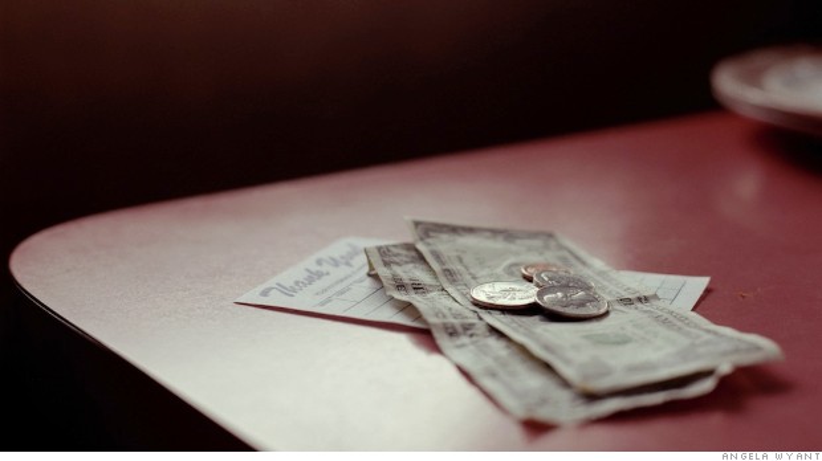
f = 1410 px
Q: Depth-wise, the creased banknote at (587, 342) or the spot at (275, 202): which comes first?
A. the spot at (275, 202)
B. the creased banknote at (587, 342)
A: B.
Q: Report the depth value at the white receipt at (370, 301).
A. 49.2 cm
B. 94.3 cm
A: A.
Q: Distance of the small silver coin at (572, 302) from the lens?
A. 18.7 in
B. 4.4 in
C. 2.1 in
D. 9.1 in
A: A.
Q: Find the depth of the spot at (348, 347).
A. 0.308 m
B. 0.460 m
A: B.
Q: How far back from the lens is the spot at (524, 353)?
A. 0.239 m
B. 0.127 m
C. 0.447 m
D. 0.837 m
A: C.
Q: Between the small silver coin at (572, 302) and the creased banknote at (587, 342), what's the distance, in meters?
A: 0.030 m
